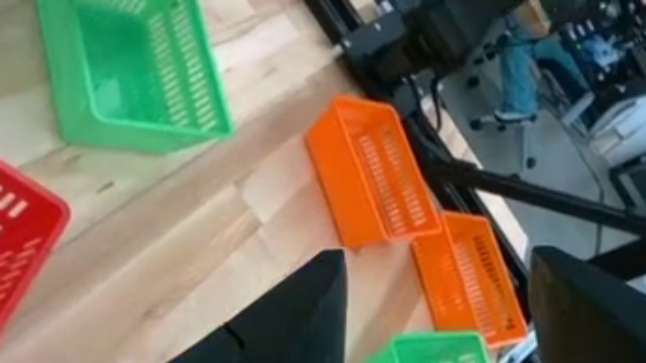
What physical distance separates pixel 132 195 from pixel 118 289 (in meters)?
0.070

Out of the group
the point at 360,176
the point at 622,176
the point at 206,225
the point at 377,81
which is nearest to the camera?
the point at 206,225

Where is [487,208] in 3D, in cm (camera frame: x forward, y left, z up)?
(84.7, -23.6, -3.9)

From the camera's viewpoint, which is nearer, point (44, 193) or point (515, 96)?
point (44, 193)

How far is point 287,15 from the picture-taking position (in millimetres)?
704

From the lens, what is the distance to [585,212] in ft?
2.348

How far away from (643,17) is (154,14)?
7.947ft

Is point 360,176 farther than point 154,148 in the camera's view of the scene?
Yes

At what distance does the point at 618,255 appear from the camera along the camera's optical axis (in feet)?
2.349

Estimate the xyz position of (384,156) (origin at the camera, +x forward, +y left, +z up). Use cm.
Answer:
(68.3, -7.1, 2.9)

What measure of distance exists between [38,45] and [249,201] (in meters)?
0.197

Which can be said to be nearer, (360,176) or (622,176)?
(360,176)

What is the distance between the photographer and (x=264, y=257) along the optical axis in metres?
0.513

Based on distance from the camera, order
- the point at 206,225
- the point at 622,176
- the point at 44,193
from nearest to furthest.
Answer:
the point at 44,193 < the point at 206,225 < the point at 622,176

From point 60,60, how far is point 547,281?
15.58 inches

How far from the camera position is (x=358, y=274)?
593 millimetres

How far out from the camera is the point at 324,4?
751 millimetres

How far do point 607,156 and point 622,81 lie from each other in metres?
2.079

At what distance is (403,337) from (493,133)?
8.904ft

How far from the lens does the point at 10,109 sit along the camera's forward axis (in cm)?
40.3

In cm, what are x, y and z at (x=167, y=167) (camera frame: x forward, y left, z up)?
(47.8, 11.7, 1.1)

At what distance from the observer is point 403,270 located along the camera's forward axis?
652 millimetres

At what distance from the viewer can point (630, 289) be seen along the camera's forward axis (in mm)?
82
